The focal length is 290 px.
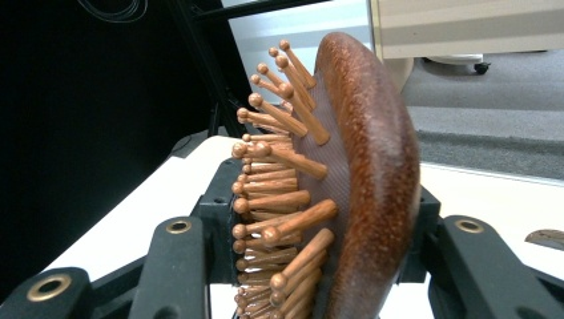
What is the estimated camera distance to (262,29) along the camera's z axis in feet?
4.739

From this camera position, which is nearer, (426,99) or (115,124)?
(115,124)

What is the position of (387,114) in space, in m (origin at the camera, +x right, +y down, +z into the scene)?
(0.023, -0.009, 0.062)

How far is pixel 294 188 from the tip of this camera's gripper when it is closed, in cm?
2.3

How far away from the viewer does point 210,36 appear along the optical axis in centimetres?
133.1

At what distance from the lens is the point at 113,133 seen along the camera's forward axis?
1.241m

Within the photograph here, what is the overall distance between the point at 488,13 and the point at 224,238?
50.98 inches

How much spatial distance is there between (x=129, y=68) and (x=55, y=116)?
1.153ft

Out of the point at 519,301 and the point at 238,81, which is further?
the point at 238,81

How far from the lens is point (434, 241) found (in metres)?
0.077

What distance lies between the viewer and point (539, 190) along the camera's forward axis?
1.012ft

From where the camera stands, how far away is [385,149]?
0.058 m

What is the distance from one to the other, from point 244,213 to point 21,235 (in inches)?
52.02

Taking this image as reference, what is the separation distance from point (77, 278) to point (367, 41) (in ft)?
4.452

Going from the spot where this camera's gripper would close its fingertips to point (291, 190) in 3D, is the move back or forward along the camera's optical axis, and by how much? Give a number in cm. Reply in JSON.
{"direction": "back", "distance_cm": 2.3}

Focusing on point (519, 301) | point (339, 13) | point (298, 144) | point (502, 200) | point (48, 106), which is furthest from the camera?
point (339, 13)

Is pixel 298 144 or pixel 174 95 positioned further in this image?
pixel 174 95

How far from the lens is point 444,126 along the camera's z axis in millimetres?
1334

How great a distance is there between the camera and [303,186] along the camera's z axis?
8.6 cm

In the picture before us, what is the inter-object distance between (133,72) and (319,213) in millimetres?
1416

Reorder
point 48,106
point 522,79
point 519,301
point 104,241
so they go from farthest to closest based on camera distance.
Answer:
point 522,79 → point 48,106 → point 104,241 → point 519,301

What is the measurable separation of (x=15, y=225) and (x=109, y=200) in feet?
1.064

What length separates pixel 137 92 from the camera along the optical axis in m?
1.294

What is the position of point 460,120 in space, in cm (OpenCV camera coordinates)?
(83.6, -18.1, 133.7)

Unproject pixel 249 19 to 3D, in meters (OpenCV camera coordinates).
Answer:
(-0.160, -0.702, 1.445)

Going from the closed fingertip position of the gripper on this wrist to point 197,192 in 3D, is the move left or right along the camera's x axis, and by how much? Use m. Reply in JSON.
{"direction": "left", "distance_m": 0.137}

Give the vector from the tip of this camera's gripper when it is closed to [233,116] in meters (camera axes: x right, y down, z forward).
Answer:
(-0.266, -0.237, 1.444)
